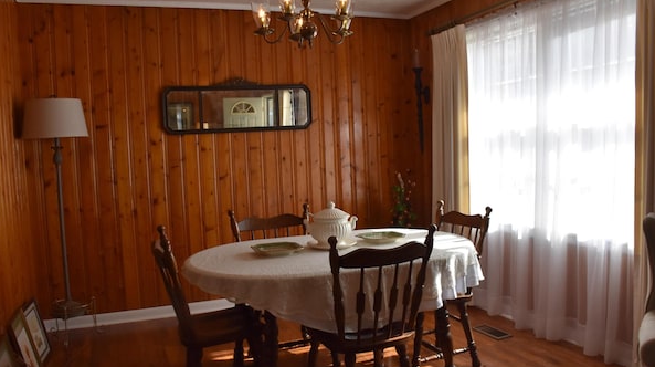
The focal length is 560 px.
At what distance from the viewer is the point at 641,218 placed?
296 centimetres

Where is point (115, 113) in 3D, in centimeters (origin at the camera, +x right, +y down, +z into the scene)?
(-159, -53, 422)

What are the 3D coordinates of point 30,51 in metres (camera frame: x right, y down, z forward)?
(-2.13, -0.94, 4.02)

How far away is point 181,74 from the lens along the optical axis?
14.3ft

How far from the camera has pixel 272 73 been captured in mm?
4600

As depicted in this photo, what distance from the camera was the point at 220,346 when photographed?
12.0 ft

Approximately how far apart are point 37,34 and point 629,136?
393 centimetres

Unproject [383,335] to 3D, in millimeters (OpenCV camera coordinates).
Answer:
(247, 666, 2460)

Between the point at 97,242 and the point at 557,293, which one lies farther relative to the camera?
the point at 97,242

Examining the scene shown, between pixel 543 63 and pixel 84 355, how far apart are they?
3.47m

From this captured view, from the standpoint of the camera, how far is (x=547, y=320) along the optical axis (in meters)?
3.56

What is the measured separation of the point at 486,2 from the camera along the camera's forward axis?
160 inches

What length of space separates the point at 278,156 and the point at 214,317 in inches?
80.4

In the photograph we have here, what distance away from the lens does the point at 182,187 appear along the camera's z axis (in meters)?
4.40

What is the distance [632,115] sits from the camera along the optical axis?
3033 millimetres

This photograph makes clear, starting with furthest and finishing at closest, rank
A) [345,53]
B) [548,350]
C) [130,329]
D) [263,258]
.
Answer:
[345,53], [130,329], [548,350], [263,258]

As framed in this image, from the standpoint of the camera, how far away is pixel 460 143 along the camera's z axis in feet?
14.2

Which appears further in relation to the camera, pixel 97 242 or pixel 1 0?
pixel 97 242

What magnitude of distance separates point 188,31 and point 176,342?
7.63 ft

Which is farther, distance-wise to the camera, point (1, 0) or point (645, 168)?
point (1, 0)

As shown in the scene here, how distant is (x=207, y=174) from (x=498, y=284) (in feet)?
7.78

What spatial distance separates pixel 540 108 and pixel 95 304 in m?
3.46

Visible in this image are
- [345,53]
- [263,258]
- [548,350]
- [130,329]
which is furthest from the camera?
[345,53]
